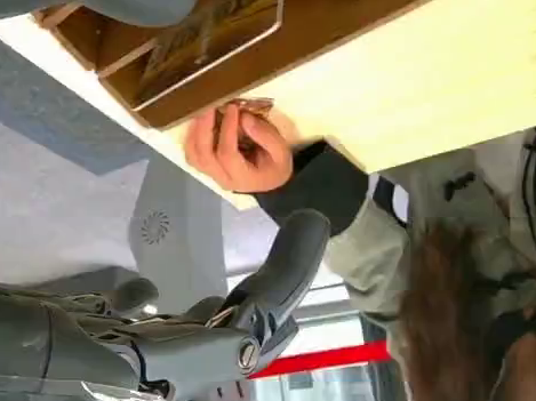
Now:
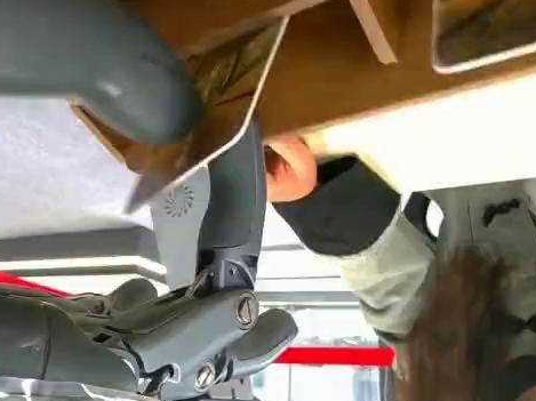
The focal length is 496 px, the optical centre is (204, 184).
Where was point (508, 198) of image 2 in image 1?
[463, 173]
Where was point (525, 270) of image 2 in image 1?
[490, 234]
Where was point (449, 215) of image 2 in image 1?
[414, 195]
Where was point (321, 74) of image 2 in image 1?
[309, 18]
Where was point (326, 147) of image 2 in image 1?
[298, 135]
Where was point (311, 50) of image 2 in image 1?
[297, 3]
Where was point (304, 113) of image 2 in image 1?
[301, 48]
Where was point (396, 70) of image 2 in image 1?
out of view
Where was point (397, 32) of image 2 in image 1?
out of view
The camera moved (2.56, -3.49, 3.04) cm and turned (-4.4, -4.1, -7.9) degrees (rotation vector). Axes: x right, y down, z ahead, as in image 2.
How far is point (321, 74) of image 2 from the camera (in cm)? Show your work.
Match in image 1: (309, 18)
Lens distortion: small
With the camera's turn undone = (309, 18) rotated by (4.4, 4.1, 7.9) degrees = (376, -10)
Disparity in y = -10 - 74 = -84 px
Pixels from centre = -10 - 184 = -194 px
Depth = (focal length · move down - pixels from centre · move ahead) / disparity = (496 · (-3.49) - (-194) · 3.04) / (-84) = (-1731.04 - (-589.76)) / (-84) = -1141.28 / (-84) = 13.6 cm
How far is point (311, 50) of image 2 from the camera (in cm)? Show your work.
Match in image 1: (297, 3)
Lens distortion: small
With the camera's turn undone = (297, 3) rotated by (4.4, 4.1, 7.9) degrees = (366, -27)
Disparity in y = -27 - 50 = -77 px
Pixels from centre = -27 - 184 = -211 px
Depth = (focal length · move down - pixels from centre · move ahead) / disparity = (496 · (-3.49) - (-211) · 3.04) / (-77) = (-1731.04 - (-641.44)) / (-77) = -1089.6 / (-77) = 14.2 cm
